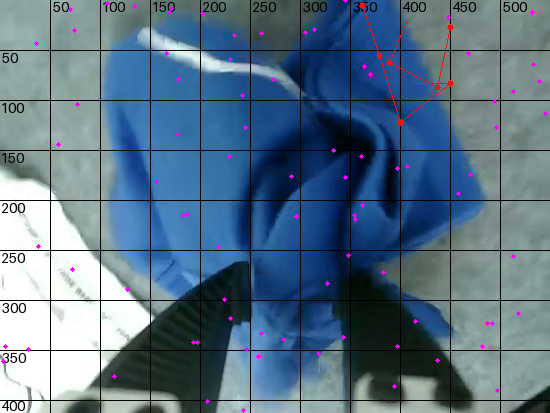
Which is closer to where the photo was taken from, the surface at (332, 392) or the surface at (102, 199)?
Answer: surface at (102, 199)
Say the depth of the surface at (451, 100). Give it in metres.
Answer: 0.195
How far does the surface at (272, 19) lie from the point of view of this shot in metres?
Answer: 0.186
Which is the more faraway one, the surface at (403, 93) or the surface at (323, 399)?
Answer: surface at (323, 399)
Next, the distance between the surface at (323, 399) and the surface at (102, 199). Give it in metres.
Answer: 0.185
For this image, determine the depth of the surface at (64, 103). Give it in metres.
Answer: 0.202
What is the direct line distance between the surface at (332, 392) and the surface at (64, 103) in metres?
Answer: 0.232
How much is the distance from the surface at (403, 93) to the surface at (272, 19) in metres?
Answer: 0.072
